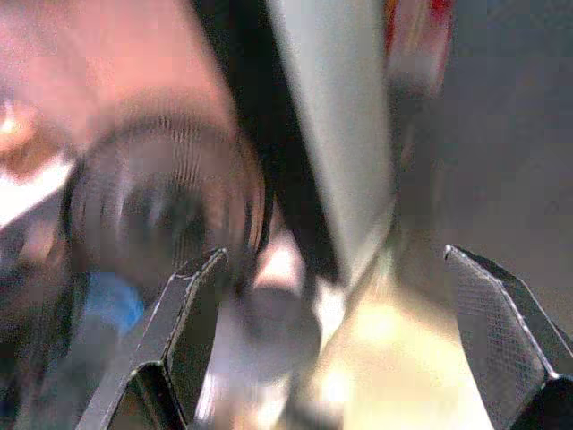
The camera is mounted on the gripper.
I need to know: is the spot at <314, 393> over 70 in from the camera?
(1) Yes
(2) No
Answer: 2
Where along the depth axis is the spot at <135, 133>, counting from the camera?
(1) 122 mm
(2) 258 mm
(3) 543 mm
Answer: 3
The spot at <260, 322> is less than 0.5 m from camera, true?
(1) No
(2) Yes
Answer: 1
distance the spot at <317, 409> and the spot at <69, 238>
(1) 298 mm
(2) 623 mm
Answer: 2
